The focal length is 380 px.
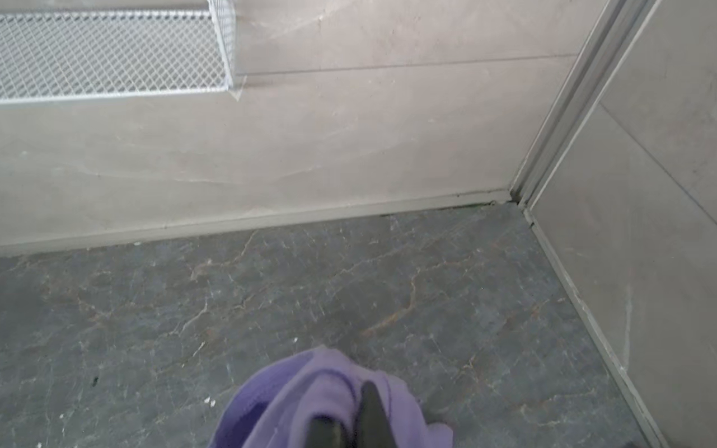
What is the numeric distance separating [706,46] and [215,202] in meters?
0.605

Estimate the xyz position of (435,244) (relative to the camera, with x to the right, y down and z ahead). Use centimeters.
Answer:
(11.4, 2.6, 56.7)

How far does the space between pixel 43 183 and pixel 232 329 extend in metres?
0.296

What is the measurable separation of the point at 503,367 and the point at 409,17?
1.308ft

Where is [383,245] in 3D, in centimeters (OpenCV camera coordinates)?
(3.5, 2.8, 56.1)

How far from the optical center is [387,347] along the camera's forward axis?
18.85 inches

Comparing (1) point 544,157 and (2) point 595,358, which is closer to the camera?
(2) point 595,358

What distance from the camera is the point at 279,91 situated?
43.0 cm

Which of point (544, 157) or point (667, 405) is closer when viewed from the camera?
point (667, 405)

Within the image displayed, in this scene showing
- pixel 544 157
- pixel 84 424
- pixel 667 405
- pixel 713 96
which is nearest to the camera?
pixel 713 96

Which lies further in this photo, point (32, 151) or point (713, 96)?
point (32, 151)

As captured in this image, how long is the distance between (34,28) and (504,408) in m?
0.587

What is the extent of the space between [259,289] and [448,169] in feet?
1.076

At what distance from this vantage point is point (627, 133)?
0.463 m

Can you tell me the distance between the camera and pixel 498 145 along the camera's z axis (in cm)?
57.2

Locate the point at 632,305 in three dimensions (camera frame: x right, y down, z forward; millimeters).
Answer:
(355, 96, 503)

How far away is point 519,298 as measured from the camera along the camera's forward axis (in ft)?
1.734

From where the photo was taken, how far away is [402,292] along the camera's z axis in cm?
52.1

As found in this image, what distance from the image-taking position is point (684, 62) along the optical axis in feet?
1.261

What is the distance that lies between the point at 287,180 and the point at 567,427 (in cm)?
44.3

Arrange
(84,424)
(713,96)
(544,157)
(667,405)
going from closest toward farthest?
(713,96), (84,424), (667,405), (544,157)

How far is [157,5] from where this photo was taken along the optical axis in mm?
331

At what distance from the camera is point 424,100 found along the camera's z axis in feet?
1.578
